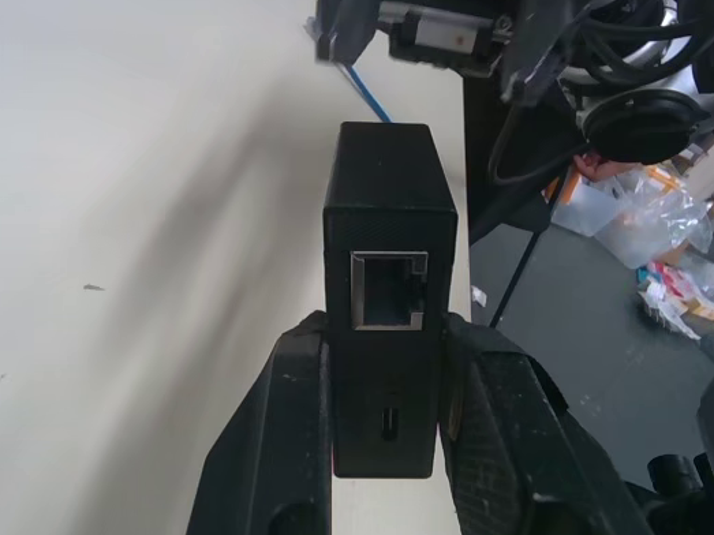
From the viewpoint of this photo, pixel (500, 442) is 2.5 inches away.
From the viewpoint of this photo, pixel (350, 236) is 3.3 inches away.
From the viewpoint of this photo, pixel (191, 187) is 10.1 inches away.
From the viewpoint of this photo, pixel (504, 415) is 2.6 inches away.
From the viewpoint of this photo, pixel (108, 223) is 8.5 inches away.
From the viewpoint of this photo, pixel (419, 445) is 3.7 inches away.
